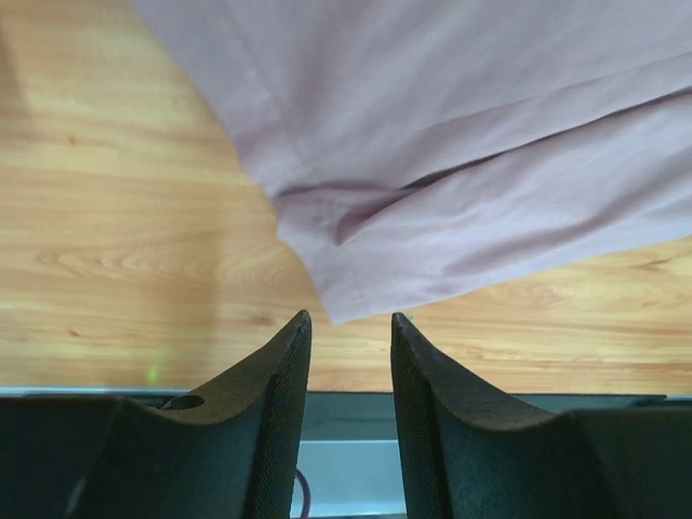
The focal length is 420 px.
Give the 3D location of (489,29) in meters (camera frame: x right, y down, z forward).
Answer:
(0.050, -0.086, 0.155)

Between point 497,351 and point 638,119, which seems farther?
point 497,351

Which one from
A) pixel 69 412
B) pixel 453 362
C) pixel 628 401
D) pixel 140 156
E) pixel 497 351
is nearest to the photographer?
pixel 69 412

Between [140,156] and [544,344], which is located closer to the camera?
[140,156]

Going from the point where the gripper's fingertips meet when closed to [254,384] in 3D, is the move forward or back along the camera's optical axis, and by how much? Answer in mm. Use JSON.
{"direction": "back", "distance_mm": 66}

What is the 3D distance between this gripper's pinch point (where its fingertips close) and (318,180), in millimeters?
84

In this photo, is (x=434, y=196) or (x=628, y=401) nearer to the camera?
(x=434, y=196)

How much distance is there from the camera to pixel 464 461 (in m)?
0.053

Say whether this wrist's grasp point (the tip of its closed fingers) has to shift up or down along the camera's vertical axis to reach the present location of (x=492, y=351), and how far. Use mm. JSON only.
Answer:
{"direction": "down", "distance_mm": 55}

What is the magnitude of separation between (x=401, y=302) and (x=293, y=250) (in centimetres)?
8.7

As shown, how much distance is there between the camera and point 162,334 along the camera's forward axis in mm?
300

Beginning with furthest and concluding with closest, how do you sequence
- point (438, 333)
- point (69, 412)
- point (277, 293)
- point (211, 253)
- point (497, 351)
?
point (497, 351) > point (438, 333) > point (277, 293) > point (211, 253) > point (69, 412)

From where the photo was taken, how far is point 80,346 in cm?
30.6

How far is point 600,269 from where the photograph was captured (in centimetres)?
27.5

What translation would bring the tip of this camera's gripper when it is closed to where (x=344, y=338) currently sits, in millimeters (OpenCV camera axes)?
(-6, 38, 172)

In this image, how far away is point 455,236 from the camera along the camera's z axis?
24.1cm

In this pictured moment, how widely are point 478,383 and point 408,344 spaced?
0.085 ft

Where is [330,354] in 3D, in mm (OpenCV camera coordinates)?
(-18, 73, 338)

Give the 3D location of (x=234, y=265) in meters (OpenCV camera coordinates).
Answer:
(-0.070, 0.002, 0.249)

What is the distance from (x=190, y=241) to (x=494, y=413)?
0.202 metres

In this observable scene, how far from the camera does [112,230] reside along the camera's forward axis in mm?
220

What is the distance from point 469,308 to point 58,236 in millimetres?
256

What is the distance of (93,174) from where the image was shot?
0.633ft

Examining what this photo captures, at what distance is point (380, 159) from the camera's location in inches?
7.78

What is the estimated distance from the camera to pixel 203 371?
34.7cm

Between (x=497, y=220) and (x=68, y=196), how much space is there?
8.66 inches

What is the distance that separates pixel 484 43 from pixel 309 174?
0.304 ft
